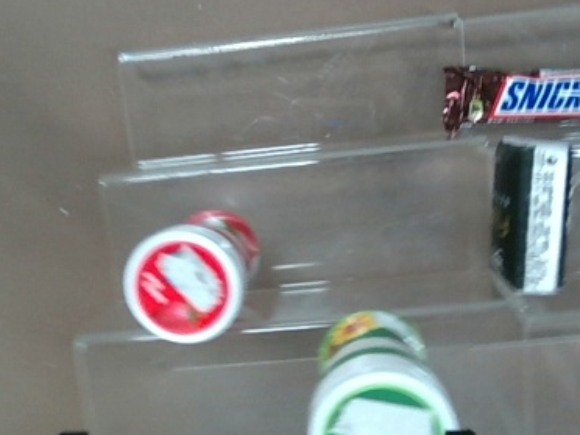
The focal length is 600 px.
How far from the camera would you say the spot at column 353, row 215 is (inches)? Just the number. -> 17.2
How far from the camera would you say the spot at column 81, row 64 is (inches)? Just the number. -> 17.3
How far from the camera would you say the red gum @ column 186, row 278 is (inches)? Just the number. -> 11.0
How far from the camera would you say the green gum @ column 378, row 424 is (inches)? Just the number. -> 8.5
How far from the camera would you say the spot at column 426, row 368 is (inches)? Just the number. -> 9.1
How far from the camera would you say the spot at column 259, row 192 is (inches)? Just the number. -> 17.3
